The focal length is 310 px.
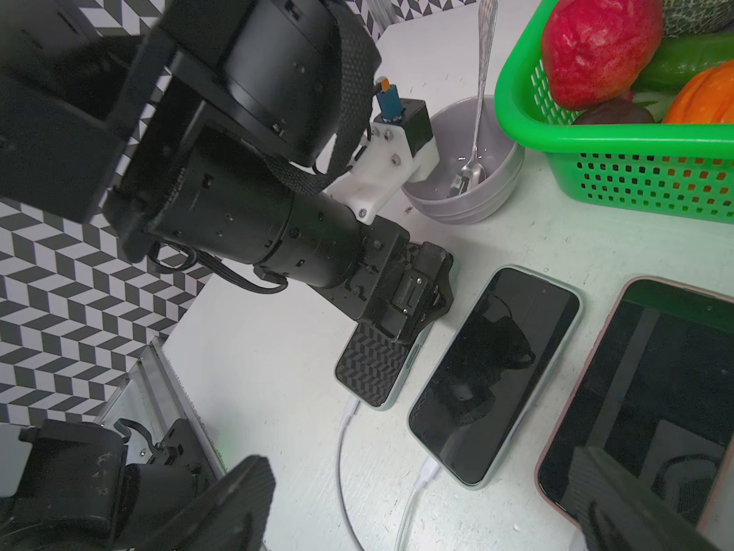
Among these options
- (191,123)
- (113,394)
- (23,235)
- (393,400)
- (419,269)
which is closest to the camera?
(191,123)

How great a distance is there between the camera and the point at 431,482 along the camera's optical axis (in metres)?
0.216

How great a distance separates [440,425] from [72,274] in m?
0.522

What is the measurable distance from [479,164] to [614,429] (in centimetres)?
23.3

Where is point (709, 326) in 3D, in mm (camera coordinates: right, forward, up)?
(200, 164, -28)

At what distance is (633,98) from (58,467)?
494mm

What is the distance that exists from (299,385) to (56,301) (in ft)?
1.261

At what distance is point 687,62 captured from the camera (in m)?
0.204

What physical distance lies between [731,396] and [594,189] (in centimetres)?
14.3

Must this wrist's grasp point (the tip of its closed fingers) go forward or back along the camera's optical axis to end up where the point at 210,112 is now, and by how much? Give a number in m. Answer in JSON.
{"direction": "forward", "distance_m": 0.026}

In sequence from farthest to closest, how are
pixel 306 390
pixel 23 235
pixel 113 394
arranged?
pixel 113 394, pixel 23 235, pixel 306 390

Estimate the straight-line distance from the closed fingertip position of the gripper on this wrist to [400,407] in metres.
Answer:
0.170

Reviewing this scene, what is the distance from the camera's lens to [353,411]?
0.899 ft

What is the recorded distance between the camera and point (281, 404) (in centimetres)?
32.5

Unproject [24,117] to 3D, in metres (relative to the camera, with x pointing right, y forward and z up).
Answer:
(-0.095, 0.094, 0.041)

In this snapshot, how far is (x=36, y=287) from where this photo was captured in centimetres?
43.6

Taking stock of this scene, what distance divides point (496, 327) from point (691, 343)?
0.111 metres

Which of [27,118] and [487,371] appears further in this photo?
[487,371]

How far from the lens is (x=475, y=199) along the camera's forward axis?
260mm

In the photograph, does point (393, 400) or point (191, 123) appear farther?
point (393, 400)

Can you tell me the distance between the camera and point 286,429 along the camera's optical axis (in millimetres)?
307

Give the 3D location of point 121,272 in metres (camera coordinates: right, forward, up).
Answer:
(-0.363, 0.484, 0.003)

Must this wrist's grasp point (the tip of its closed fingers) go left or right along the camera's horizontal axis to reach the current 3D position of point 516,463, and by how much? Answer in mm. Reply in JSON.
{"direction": "right", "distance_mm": 87}

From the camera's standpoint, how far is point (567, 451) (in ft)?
0.583

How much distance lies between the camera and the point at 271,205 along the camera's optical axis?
156 mm

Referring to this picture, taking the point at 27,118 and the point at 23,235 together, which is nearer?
the point at 27,118

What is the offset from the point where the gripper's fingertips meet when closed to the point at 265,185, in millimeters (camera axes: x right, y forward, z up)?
(-60, 60, 93)
